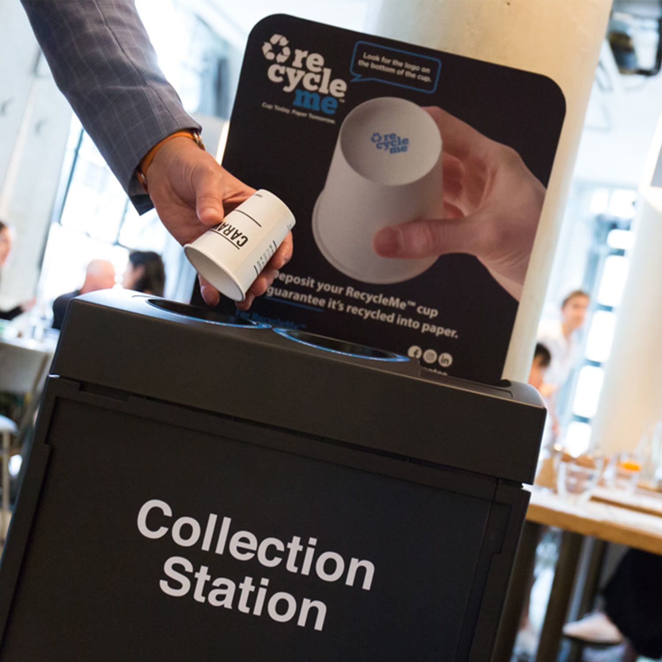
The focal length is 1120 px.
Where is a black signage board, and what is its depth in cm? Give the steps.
Position in the image: (359, 200)
Endpoints: (283, 14), (502, 369)
Apparent size = √((502 - 283)² + (369 - 14)²) = 417 px
Real size ≈ 47.9 cm
Depth = focal length × real size / apparent size = 1120 × 47.9 / 417 = 128.7 cm
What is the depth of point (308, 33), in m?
1.264
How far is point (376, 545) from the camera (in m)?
0.983
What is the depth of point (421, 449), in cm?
97.3
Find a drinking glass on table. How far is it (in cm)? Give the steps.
Position in the image: (578, 476)
Endpoints: (565, 498), (592, 453)
Apparent size = √((592 - 565)² + (498 - 453)²) = 52 px
Real size ≈ 10.8 cm
Depth = focal length × real size / apparent size = 1120 × 10.8 / 52 = 232.6 cm
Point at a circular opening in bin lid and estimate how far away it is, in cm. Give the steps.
Position in the image: (338, 346)
Endpoints: (275, 330), (408, 359)
Apparent size = √((408 - 275)² + (359 - 330)²) = 136 px
Real size ≈ 14.1 cm
Depth = focal length × real size / apparent size = 1120 × 14.1 / 136 = 116.1 cm
